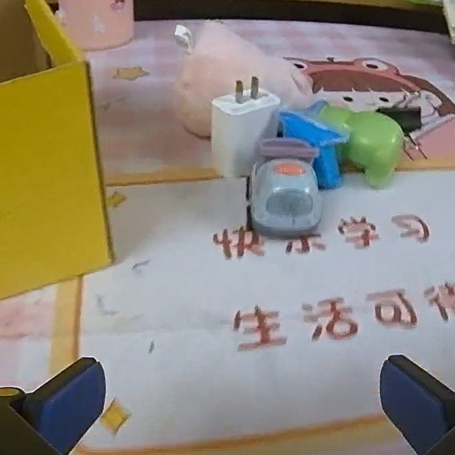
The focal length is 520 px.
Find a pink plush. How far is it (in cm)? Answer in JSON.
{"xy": [208, 82], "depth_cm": 33.5}
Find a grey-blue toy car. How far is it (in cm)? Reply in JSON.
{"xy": [283, 195], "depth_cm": 28.1}
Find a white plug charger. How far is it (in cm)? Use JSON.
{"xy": [242, 130], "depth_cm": 32.5}
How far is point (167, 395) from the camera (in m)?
0.22
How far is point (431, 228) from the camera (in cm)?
31.9
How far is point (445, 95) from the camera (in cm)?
48.8
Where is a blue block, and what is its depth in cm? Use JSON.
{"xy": [314, 137], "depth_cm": 32.0}
